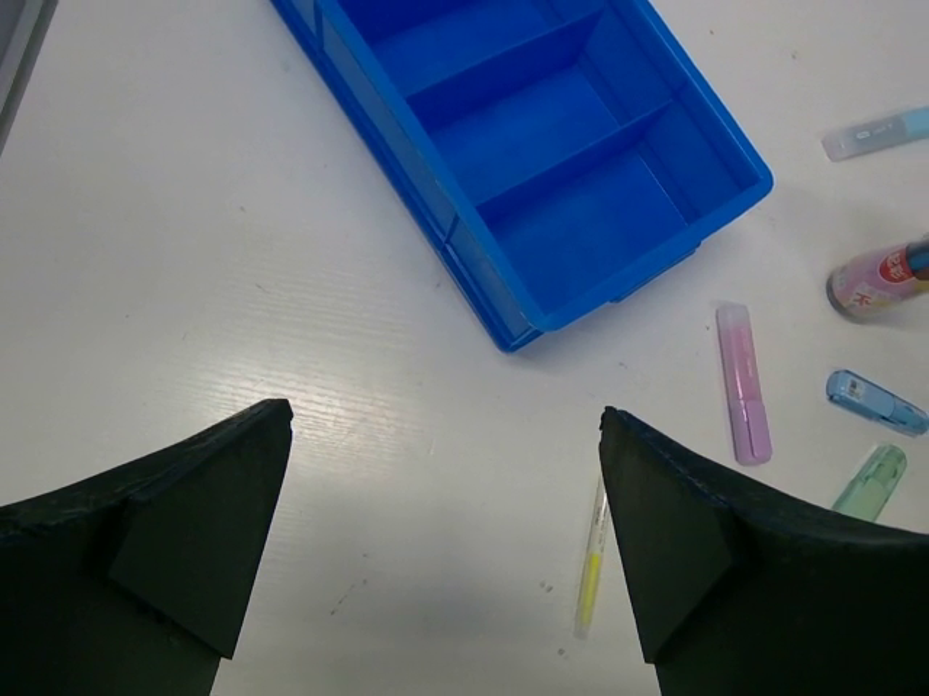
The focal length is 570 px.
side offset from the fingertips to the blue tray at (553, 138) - Right 2.8 inches.
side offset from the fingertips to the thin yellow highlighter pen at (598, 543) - Right 3.7 inches.
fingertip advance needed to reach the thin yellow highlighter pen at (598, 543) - 2.4 inches.
